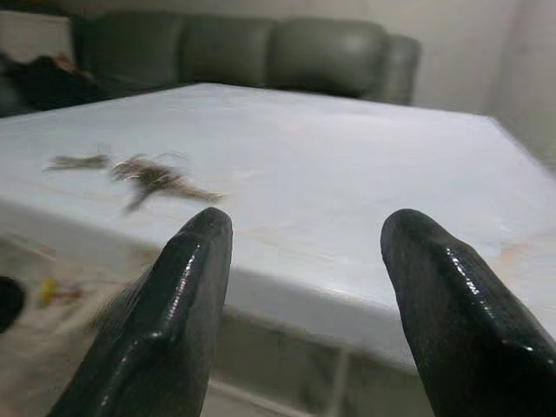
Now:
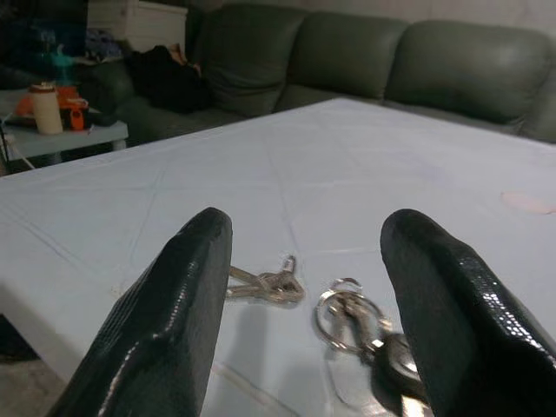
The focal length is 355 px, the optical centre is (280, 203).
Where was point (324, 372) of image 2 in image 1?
[109, 185]
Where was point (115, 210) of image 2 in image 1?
out of view
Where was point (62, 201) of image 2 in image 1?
out of view
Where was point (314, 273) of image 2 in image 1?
[122, 157]
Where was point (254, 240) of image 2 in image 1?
[88, 148]
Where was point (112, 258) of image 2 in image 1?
out of view
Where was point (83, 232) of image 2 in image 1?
out of view
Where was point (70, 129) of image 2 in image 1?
out of view
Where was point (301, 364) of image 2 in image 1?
[96, 184]
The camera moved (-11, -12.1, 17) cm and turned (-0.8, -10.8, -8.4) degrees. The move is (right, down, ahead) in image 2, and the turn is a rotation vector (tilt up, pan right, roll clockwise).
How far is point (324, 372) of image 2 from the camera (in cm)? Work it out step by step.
In image 1: (109, 185)
Lens distortion: small
Corrected for the turn = (109, 185) rotated by (0.8, 10.8, 8.4) degrees = (189, 163)
Disparity in y = 163 - 372 = -209 px
Pixels from centre = 163 - 203 = -40 px
Depth = (focal length * move down - pixels from centre * move ahead) / disparity = (355 * (-12.1) - (-40) * 17) / (-209) = (-4295.5 - (-680)) / (-209) = -3615.5 / (-209) = 17.3 cm
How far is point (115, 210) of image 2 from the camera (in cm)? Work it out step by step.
In image 1: out of view, so can't triangulate
Depth by eye ~ 27.4 cm
